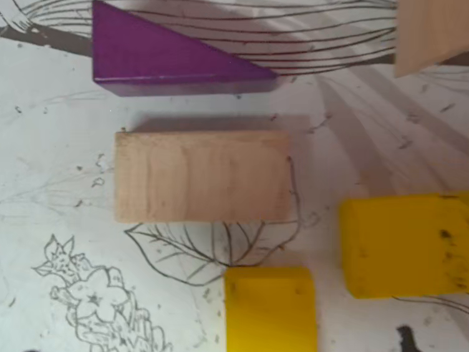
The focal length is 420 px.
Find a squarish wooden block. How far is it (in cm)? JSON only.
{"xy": [200, 174], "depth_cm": 14.4}
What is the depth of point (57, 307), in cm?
15.8
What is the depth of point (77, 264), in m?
0.16
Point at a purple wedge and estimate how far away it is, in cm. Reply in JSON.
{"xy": [155, 55], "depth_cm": 13.2}
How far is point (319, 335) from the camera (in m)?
0.15
